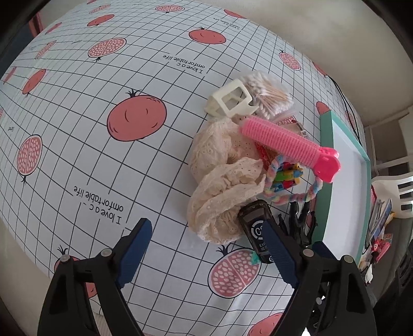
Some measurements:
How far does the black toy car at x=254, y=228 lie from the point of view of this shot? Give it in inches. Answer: Approx. 6.4 in
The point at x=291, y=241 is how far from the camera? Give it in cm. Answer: Approx. 7.4 cm
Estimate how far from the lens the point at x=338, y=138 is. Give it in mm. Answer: Approx. 264 mm
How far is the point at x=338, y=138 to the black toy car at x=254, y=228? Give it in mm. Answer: Approx. 311 mm
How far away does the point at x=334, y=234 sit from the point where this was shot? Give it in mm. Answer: Approx. 226 mm
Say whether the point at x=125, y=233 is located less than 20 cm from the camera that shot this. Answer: Yes
